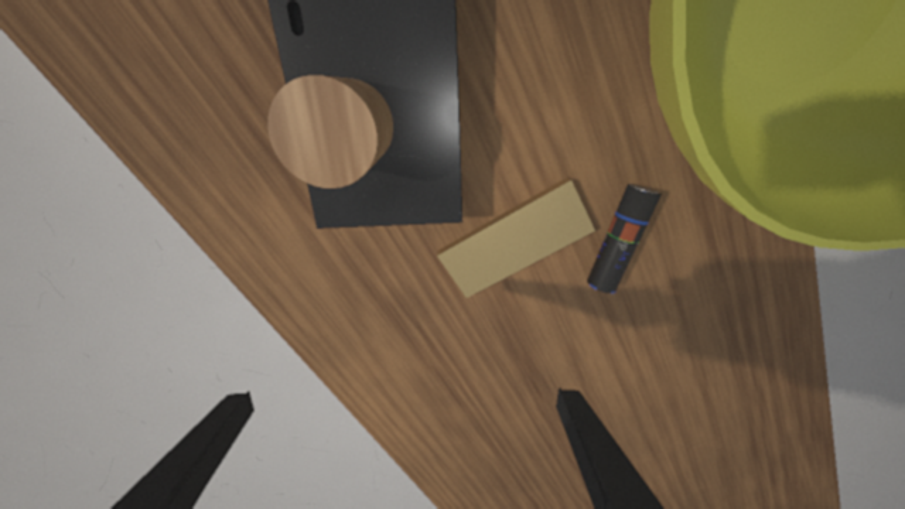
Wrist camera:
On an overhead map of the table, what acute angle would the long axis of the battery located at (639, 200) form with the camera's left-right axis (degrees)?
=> around 78 degrees
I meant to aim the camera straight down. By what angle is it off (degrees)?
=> around 25 degrees
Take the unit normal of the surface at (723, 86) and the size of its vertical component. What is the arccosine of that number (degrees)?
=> around 10 degrees
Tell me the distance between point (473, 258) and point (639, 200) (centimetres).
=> around 7.6 centimeters
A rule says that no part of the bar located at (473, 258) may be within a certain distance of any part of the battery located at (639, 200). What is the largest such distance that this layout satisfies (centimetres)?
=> around 0.6 centimeters
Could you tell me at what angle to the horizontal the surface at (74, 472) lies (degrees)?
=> around 0 degrees
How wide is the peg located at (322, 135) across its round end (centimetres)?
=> around 3.1 centimeters
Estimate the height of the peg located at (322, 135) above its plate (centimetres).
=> around 3.3 centimeters
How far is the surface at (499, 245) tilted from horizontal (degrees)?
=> around 0 degrees
